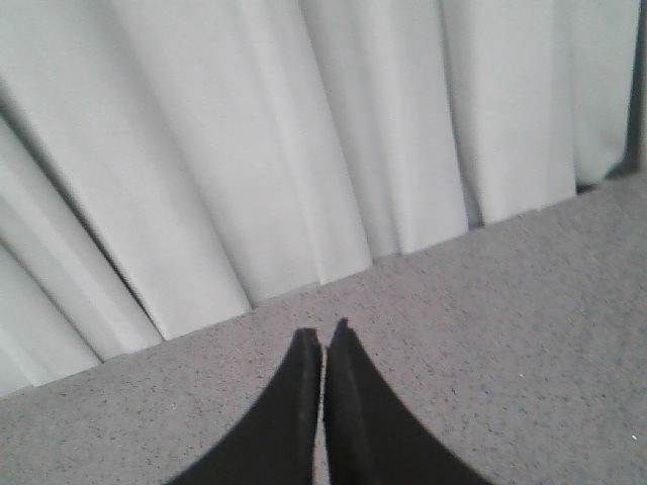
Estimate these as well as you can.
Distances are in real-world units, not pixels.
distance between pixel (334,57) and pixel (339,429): 0.432 metres
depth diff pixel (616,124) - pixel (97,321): 0.100 metres
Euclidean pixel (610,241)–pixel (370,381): 0.583 metres
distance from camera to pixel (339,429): 0.086 metres
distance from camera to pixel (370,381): 0.088 metres
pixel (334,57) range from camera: 0.474 metres
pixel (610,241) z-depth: 0.576 metres
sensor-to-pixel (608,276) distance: 0.539 metres
